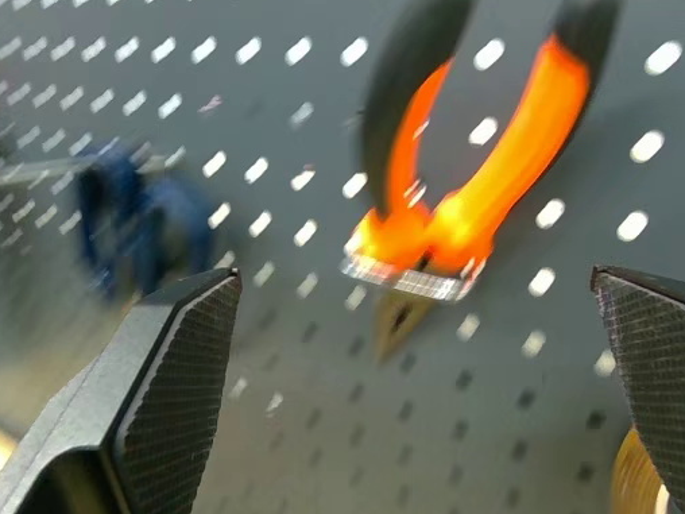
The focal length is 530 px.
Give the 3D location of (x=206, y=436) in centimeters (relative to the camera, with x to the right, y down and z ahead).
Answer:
(-2.2, 2.9, 8.8)

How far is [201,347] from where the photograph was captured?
0.084 m

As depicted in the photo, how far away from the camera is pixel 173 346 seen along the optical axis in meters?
0.073

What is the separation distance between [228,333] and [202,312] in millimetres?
17

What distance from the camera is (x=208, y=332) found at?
88 millimetres

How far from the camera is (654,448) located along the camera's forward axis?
0.085 meters

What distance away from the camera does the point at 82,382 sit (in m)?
0.068

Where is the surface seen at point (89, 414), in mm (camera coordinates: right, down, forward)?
(-29, 18, 63)

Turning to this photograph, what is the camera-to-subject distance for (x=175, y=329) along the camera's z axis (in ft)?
0.245

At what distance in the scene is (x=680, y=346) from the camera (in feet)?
0.249

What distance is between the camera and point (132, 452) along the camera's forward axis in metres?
0.064
